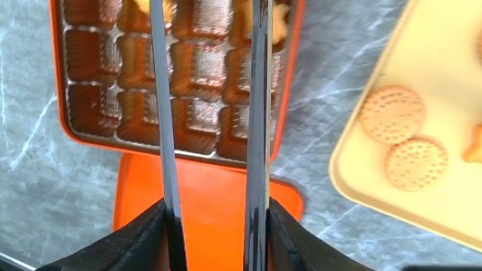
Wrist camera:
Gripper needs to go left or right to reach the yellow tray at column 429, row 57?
right
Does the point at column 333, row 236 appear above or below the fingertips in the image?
below
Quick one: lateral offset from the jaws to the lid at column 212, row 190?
left: 0.5 inches
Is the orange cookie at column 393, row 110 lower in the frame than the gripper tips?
no
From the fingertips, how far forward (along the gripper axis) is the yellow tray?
6.2 inches
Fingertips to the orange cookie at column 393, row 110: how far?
7.9 inches
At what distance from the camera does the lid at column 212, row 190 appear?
14.0 inches
